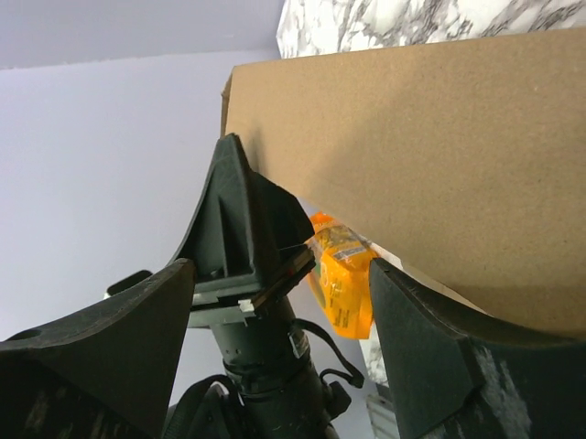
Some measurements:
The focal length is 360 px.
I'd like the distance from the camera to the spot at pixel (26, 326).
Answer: 0.559m
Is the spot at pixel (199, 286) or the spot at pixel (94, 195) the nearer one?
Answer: the spot at pixel (199, 286)
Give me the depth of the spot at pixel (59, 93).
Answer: 0.663m
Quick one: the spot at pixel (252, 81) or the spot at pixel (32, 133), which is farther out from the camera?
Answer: the spot at pixel (32, 133)
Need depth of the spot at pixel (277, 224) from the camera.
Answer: 0.234m
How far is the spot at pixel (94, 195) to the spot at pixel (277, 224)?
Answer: 0.530m
